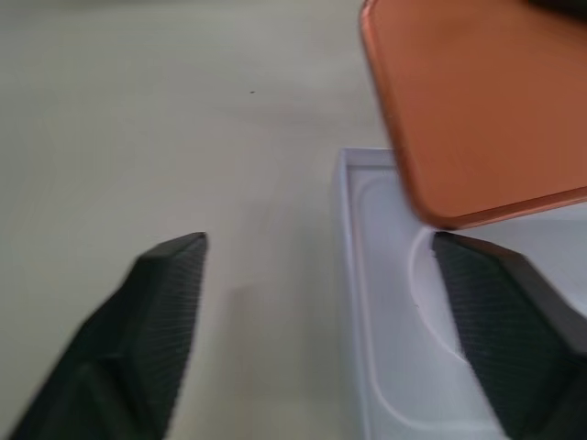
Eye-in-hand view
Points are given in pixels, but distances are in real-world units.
From the spot at pixel (x=475, y=212) to the spot at pixel (x=470, y=191) it is 0.6 cm.
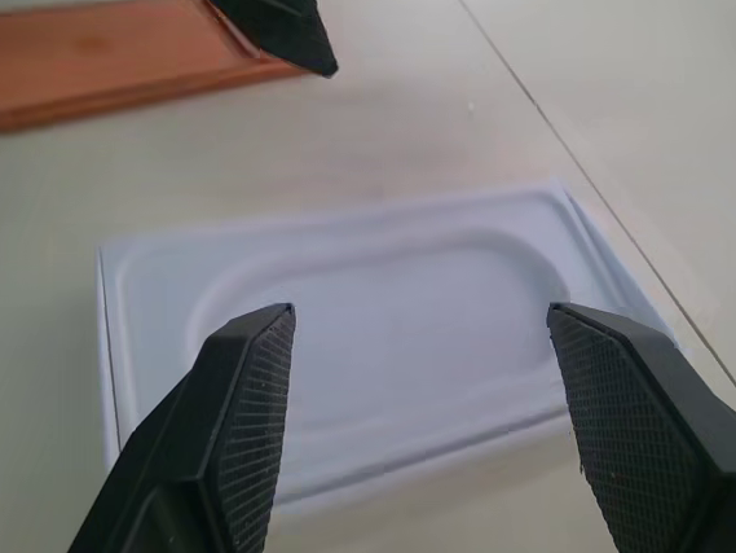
From the spot at pixel (x=545, y=101) to the spot at pixel (x=653, y=360) it is 27.3 cm.
